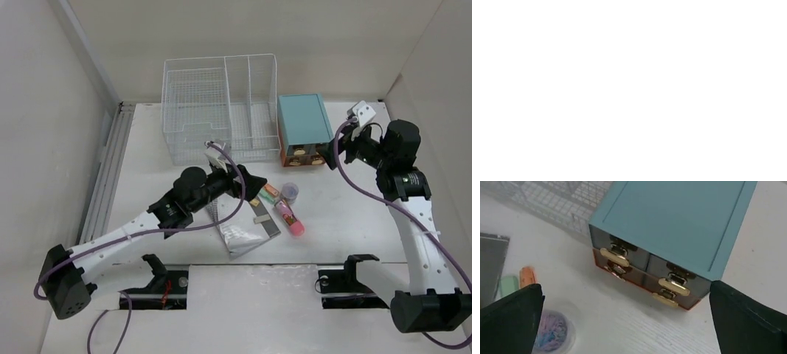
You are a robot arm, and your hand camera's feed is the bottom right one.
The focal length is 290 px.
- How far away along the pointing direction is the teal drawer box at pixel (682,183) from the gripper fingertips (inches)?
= 9
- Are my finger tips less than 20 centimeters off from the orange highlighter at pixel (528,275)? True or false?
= False
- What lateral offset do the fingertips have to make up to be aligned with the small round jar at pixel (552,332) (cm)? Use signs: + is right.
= -10
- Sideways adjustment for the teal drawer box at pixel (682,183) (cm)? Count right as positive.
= +7
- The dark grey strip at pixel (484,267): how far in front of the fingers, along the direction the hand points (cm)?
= 19
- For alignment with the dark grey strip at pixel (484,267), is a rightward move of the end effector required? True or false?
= False
